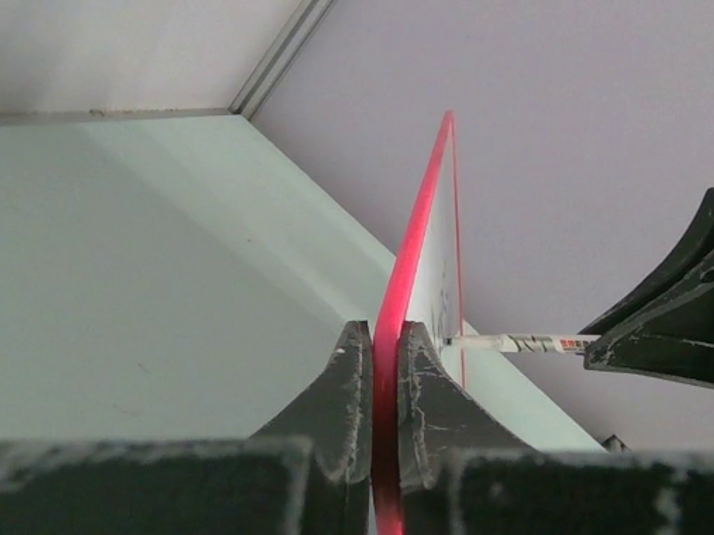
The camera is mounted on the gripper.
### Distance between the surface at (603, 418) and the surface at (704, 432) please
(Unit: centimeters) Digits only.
13.5

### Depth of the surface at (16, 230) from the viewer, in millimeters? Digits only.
442

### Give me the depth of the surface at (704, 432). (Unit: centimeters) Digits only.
80.6

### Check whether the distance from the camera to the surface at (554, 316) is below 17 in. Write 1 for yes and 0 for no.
0

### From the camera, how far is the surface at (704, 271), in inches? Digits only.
12.1

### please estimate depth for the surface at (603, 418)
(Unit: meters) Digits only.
0.843

